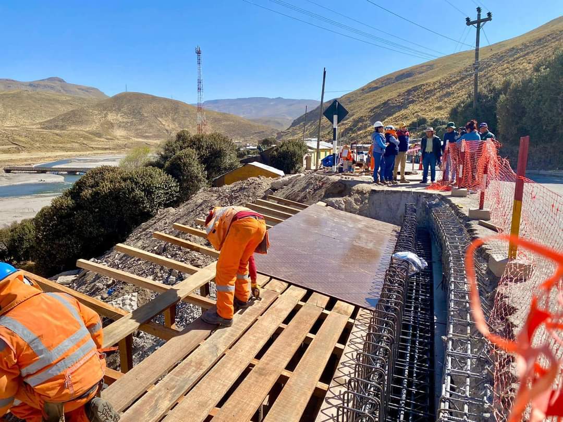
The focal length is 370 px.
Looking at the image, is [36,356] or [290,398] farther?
[290,398]

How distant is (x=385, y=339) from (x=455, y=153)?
7874mm

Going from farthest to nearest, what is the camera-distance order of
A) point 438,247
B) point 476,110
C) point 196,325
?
point 476,110, point 438,247, point 196,325

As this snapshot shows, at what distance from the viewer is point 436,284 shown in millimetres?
5906

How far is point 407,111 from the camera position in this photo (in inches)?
2172

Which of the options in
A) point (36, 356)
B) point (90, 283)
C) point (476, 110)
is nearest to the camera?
point (36, 356)

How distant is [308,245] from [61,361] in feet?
13.4

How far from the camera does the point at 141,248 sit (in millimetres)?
9672

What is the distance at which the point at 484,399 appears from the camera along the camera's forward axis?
107 inches

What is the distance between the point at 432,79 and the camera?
7062 centimetres

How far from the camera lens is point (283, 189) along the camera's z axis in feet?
36.7

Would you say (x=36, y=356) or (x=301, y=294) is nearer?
(x=36, y=356)

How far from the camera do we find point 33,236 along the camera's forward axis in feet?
45.7

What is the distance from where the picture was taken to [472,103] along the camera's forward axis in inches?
1181

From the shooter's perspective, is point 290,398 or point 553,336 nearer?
point 553,336

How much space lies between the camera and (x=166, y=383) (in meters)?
2.76

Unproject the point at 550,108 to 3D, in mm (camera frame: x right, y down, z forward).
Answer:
(14773, -5649, 20125)

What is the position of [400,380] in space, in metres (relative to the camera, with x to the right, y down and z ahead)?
(1.40, 1.99, 4.32)

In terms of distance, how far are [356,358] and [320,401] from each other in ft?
1.57

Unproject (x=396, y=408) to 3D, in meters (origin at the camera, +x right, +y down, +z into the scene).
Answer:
(1.13, 1.94, 3.62)

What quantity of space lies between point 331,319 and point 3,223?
25.5 metres

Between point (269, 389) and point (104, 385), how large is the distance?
1.52m

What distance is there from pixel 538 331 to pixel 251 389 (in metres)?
2.41
